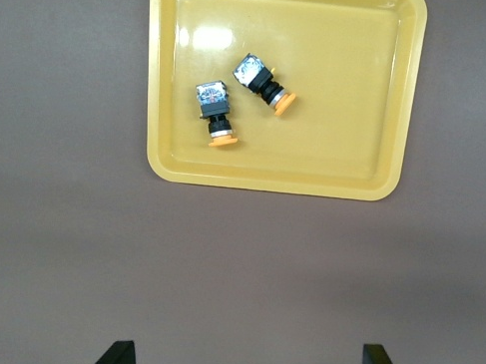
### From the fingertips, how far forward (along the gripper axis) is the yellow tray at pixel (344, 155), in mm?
379 millimetres

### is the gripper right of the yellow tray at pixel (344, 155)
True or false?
false

